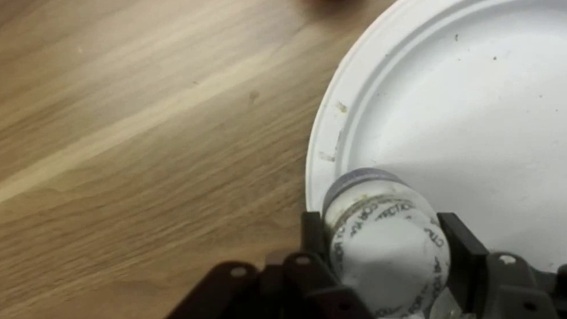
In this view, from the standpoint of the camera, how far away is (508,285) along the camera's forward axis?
0.104 m

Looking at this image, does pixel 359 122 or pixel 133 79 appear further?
pixel 133 79

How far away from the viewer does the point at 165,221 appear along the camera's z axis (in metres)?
0.255

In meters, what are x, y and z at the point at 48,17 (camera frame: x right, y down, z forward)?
(-0.131, -0.079, 0.246)

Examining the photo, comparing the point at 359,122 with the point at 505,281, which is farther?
the point at 359,122

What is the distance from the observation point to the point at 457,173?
0.221 metres

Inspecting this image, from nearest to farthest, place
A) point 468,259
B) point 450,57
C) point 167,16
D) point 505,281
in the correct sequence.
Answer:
point 505,281 → point 468,259 → point 450,57 → point 167,16

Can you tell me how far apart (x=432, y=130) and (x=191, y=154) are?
134 millimetres

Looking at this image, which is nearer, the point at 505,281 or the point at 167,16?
the point at 505,281

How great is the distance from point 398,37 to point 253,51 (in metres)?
0.076

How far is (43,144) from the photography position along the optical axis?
0.260 m

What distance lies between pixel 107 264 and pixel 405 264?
20.1 centimetres

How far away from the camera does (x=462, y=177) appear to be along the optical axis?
0.724 feet

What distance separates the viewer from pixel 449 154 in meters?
0.220

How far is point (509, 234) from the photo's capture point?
0.221 metres

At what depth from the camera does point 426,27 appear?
0.199 m

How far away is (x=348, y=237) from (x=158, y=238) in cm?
15.5

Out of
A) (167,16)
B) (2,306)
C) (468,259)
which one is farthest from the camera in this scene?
(2,306)

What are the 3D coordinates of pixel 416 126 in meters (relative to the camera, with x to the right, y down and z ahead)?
(0.070, -0.017, 0.220)

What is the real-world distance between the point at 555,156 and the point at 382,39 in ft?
0.355

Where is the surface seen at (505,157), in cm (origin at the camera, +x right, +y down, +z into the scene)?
(11.6, -0.1, 21.5)

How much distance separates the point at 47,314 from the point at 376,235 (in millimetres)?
247

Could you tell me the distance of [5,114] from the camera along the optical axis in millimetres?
261
